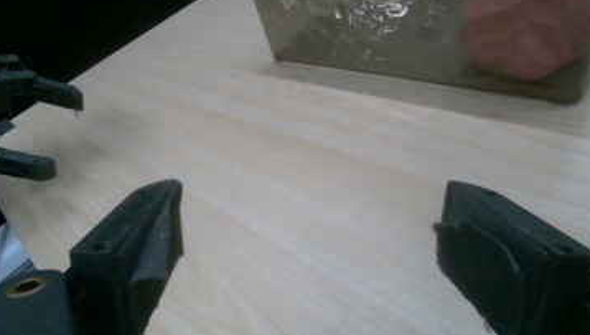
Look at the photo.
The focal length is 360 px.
**Depth estimate for the point at (500,124), please.
Options: 10.8 cm | 23.1 cm**
23.1 cm

**the point at (193,197) further than 18 cm from cam
Options: Yes | No**
Yes

**distance the point at (500,124) and the point at (137,60)
Options: 45.4 cm | 26.4 cm | 78.1 cm | 15.3 cm**
45.4 cm

**Tell which is farther away: the point at (137,60) or the point at (552,291).
Options: the point at (552,291) | the point at (137,60)**
the point at (137,60)

**The point at (172,88) to the point at (103,169), how far?
Options: 12.5 cm | 21.6 cm**
12.5 cm

**Is the point at (251,73) farther from the camera than the point at (103,169)?
Options: No | Yes**
Yes

